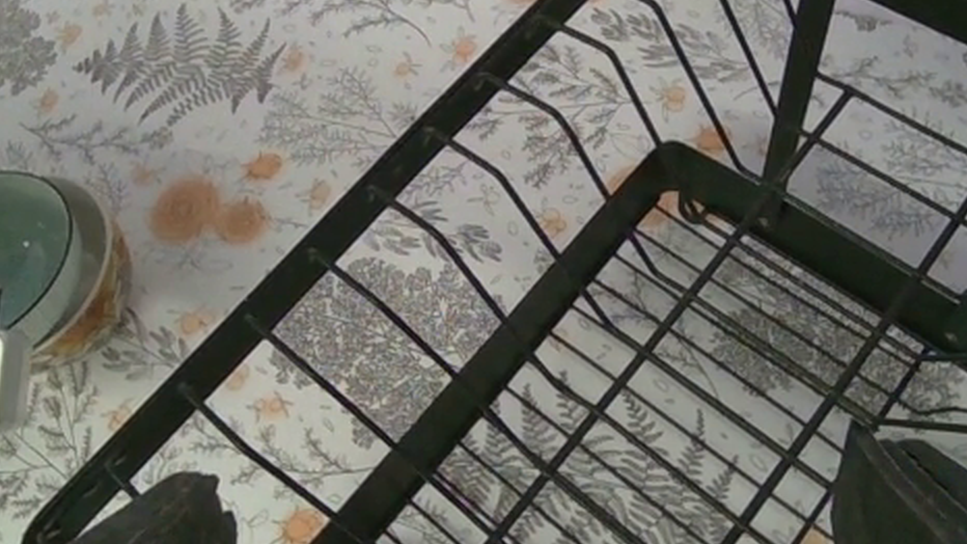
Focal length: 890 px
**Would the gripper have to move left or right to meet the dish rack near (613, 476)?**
Pretty sure it's right.

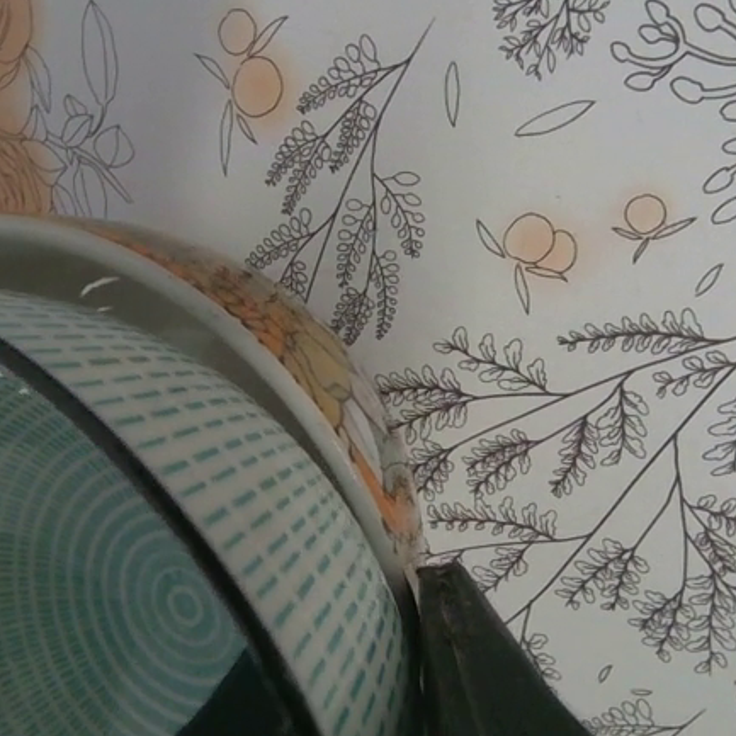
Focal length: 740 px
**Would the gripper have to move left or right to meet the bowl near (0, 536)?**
Pretty sure it's left.

